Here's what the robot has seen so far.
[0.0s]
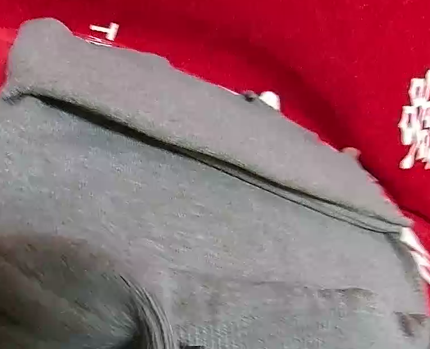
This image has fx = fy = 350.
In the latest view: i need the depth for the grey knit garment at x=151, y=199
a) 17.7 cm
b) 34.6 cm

a

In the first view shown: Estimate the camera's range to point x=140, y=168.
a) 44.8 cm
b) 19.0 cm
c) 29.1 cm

b

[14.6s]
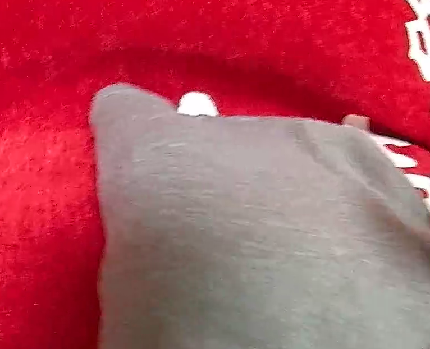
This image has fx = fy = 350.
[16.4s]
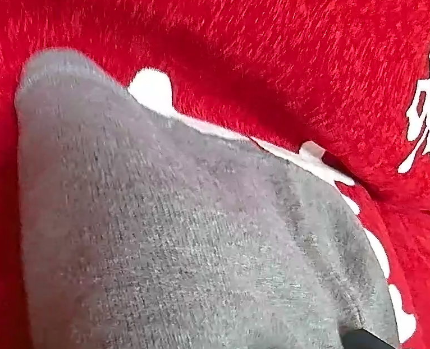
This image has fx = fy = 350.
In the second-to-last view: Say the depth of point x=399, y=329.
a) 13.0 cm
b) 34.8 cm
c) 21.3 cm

a

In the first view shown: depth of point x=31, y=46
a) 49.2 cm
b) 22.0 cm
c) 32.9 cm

b

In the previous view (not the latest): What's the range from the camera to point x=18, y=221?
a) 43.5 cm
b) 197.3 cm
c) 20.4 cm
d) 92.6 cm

c

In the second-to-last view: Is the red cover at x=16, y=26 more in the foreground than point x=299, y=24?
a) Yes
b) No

a

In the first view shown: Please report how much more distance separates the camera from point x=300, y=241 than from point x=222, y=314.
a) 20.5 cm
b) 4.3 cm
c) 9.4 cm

c

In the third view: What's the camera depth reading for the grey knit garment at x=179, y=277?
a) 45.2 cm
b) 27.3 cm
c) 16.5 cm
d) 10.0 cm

d

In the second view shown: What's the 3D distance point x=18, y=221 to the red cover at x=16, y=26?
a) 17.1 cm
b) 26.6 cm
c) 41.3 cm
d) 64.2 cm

a

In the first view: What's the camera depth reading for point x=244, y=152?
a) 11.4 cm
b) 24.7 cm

b

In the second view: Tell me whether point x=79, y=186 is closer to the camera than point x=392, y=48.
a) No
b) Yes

b

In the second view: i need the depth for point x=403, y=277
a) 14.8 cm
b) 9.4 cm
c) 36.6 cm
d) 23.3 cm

a

